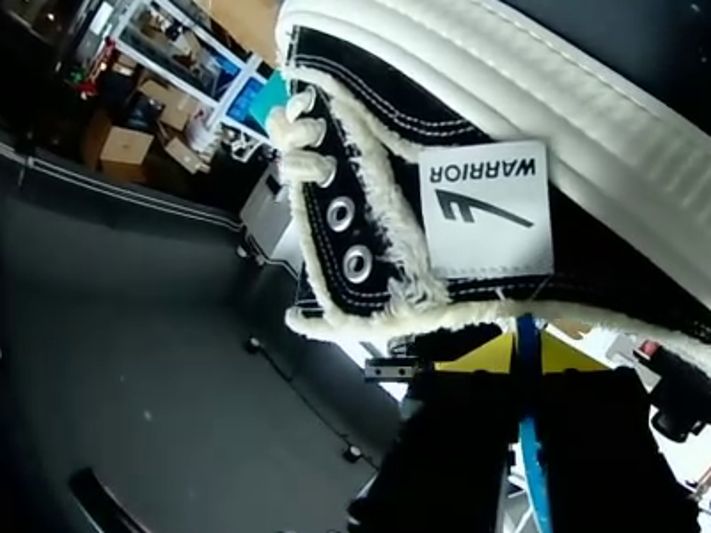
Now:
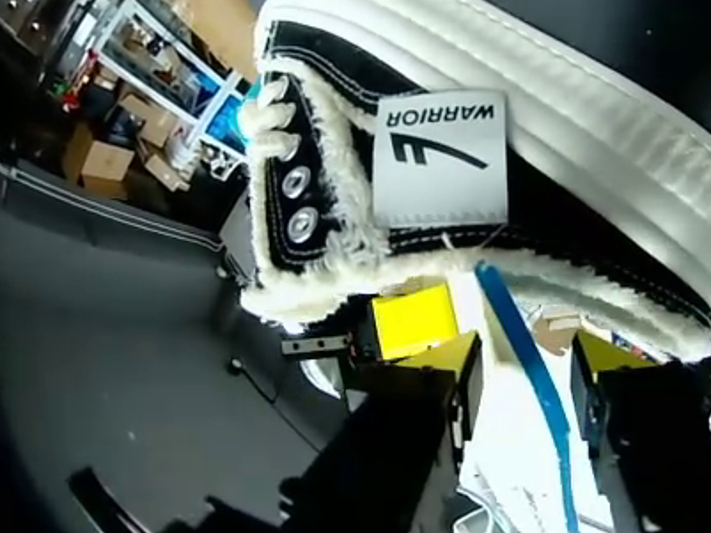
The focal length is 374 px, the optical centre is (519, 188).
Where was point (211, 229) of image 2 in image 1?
[232, 209]
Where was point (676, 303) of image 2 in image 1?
[709, 335]
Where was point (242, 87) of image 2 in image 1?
[263, 70]
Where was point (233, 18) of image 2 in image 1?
[252, 4]
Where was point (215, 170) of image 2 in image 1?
[236, 152]
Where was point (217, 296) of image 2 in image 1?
[237, 276]
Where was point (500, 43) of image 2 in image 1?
[544, 67]
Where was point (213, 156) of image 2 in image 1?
[234, 138]
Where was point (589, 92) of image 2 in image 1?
[637, 127]
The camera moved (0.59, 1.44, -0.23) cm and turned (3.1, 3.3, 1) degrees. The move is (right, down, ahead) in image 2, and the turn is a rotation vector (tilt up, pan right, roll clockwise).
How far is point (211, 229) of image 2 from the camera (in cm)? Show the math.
Match in image 1: (232, 209)
Lens distortion: too large to triangulate
Estimated depth ≈ 266.0 cm
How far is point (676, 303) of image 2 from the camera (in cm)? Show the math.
Match in image 1: (709, 335)
Lens distortion: too large to triangulate
Estimated depth ≈ 9.3 cm
